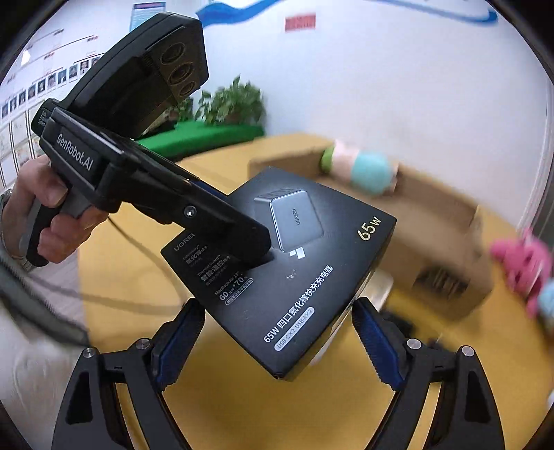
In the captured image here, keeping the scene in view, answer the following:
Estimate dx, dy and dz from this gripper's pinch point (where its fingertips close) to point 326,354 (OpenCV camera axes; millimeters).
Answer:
(48, 81, 61)

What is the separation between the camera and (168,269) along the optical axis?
26.7 centimetres

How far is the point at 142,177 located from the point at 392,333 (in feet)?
0.430

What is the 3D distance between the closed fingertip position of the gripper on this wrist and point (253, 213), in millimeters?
57

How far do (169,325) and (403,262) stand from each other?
9.83 inches

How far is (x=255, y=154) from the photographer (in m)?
0.695

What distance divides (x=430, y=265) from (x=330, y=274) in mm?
176

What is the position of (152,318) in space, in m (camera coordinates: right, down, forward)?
(-0.147, 0.093, 0.205)

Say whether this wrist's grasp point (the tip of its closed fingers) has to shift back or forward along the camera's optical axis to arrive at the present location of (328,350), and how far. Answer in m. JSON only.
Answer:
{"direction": "forward", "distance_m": 0.064}

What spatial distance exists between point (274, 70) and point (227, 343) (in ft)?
4.690

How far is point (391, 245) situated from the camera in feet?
0.757

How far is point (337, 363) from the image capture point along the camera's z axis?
0.596ft

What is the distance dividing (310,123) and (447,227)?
95.9 centimetres

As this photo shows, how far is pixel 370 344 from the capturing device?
9.1 centimetres

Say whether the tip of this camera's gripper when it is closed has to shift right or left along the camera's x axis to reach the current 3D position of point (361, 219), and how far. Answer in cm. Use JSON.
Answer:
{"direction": "right", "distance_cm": 5.3}

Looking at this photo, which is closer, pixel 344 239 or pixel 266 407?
pixel 344 239

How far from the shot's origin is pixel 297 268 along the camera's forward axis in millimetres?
113

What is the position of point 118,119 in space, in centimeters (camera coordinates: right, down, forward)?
(-8.3, -6.2, 7.4)

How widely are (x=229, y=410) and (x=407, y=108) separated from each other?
1094 mm

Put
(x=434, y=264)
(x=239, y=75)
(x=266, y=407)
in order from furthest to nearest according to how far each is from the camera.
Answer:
(x=239, y=75), (x=434, y=264), (x=266, y=407)

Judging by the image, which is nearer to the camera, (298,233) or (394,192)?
(298,233)

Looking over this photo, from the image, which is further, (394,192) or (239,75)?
(239,75)

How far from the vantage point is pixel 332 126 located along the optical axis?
3.249 ft

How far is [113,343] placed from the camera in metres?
0.168

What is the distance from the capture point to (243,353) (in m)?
0.188

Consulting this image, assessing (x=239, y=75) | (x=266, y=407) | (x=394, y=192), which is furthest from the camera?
(x=239, y=75)

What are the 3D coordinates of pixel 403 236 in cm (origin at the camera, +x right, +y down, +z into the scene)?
(14.5, -0.4, 21.7)
